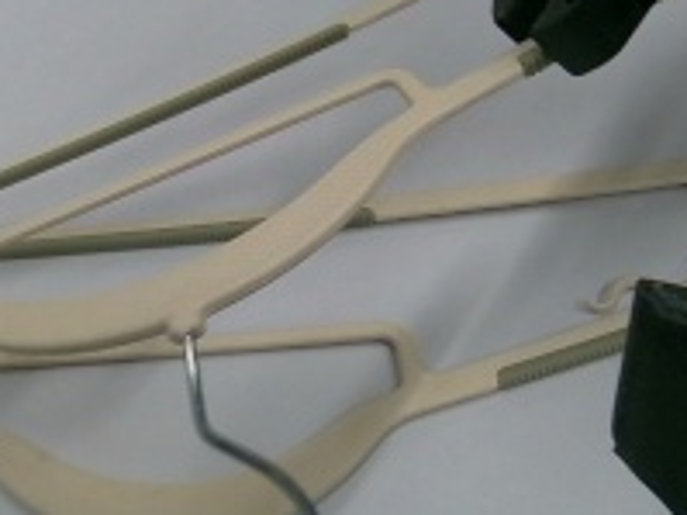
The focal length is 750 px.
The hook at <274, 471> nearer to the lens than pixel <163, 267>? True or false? true
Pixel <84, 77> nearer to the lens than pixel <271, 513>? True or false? false
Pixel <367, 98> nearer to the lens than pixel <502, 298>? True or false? false
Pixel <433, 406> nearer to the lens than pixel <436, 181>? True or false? true
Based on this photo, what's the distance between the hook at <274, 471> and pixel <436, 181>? 13.7 cm
